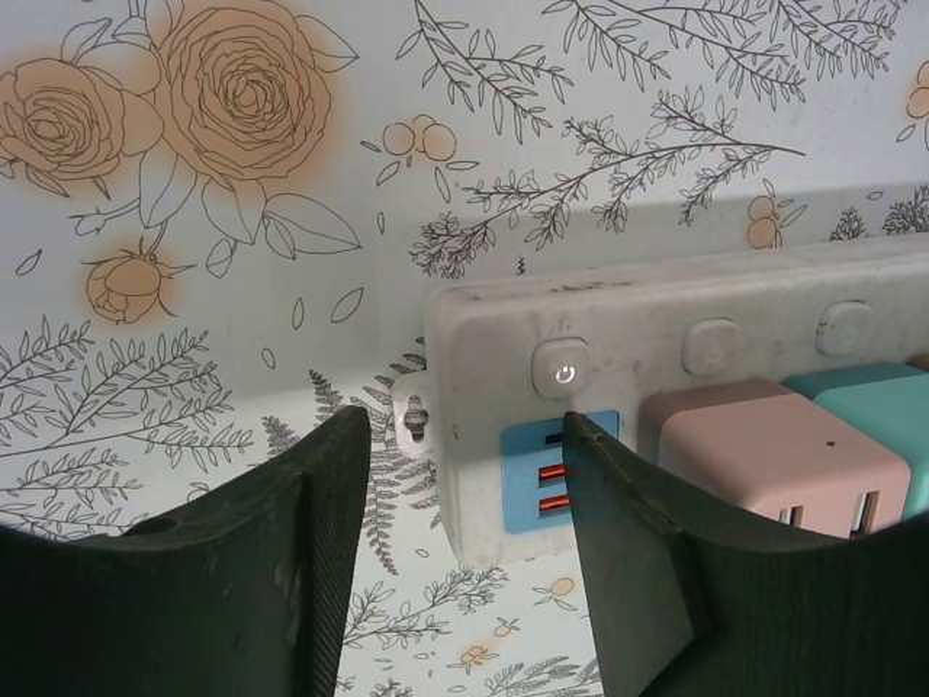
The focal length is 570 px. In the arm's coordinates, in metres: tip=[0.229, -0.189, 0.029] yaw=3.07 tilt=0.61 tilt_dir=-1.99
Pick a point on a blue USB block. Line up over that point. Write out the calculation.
Blue USB block: at (530, 446)
Spot straight below the gripper: (463, 421)
Offset right in the picture ≈ 0.017 m
Offset up in the picture ≈ -0.007 m
Picture right, in the arm's axes = (cos(yaw), sin(yaw)) = (cos(3.07), sin(3.07)) = (-0.997, 0.072)
Picture up, in the arm's axes = (-sin(yaw), cos(yaw)) = (-0.072, -0.997)
Move = offset right · picture right + offset up · picture up = 0.017 · (-0.997, 0.072) + (-0.007) · (-0.072, -0.997) = (-0.016, 0.008) m
New position = tip + move = (0.229, -0.189) + (-0.016, 0.008) = (0.213, -0.181) m
Distance to move = √((-0.016)² + 0.008²) = 0.018 m
Lined up before the move (within 0.02 m)? 0.018 < 0.02, so yes
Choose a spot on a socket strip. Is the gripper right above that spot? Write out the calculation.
Socket strip: at (778, 312)
Spot straight below the gripper: (463, 421)
Offset right in the picture ≈ 0.085 m
Offset up in the picture ≈ 0.025 m
Picture right, in the arm's axes = (cos(yaw), sin(yaw)) = (cos(3.07), sin(3.07)) = (-0.997, 0.072)
Picture up, in the arm's axes = (-sin(yaw), cos(yaw)) = (-0.072, -0.997)
Move = offset right · picture right + offset up · picture up = 0.085 · (-0.997, 0.072) + 0.025 · (-0.072, -0.997) = (-0.087, -0.019) m
New position = tip + move = (0.229, -0.189) + (-0.087, -0.019) = (0.142, -0.208) m
Distance to move = √((-0.087)² + (-0.019)²) = 0.089 m
Lined up (within 0.02 m)? 0.089 ≥ 0.02, so no
